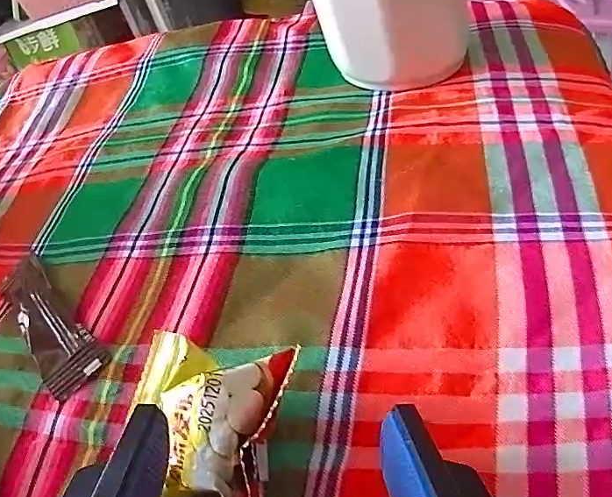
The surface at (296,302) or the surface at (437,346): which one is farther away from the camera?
The surface at (296,302).
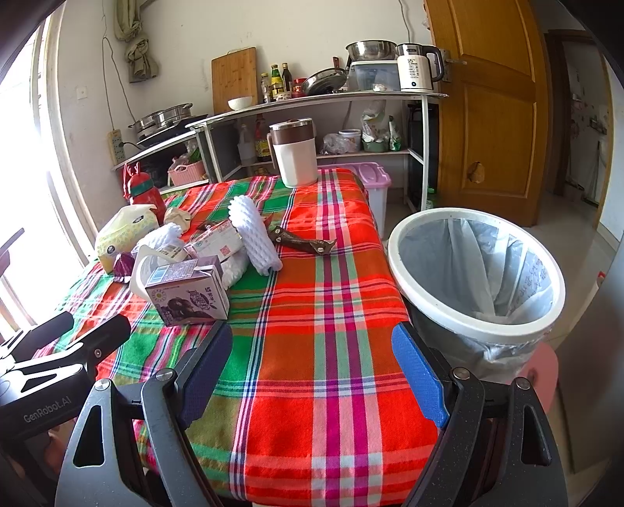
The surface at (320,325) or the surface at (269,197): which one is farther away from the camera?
The surface at (269,197).
